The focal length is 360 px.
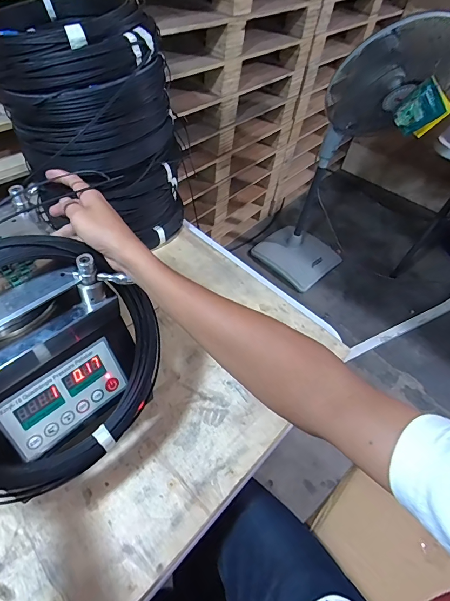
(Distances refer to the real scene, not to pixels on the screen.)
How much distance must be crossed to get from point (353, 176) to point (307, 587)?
8.691ft

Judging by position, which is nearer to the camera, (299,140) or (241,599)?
(241,599)

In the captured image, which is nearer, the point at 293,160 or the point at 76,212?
the point at 76,212

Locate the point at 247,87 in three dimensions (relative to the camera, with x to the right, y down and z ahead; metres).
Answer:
(0.089, -0.877, 1.432)

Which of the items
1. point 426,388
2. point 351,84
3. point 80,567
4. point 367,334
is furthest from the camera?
point 367,334

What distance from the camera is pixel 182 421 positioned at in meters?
0.616

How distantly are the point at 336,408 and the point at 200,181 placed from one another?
1391mm

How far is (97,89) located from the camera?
0.561 metres

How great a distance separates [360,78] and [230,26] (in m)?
0.485

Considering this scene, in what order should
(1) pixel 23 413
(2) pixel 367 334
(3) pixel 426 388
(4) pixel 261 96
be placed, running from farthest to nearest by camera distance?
1. (2) pixel 367 334
2. (3) pixel 426 388
3. (4) pixel 261 96
4. (1) pixel 23 413

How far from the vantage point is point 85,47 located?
524 mm

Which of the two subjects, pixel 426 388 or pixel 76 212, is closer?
pixel 76 212

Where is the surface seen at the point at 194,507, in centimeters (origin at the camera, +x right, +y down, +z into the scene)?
(-4.6, 29.5, 54.6)

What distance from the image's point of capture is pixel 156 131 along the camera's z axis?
26.94 inches

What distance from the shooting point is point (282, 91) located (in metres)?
1.534

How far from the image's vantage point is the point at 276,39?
1.307 metres

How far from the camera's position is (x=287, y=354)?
0.349 meters

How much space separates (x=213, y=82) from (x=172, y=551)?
1.326 m

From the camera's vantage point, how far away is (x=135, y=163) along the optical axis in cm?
66.6

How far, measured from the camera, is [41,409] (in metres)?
0.450

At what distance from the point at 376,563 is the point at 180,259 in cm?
65.5

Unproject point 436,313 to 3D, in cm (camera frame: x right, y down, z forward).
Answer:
(106.9, 5.5, 192.3)

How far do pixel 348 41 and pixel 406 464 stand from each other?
1.959 m
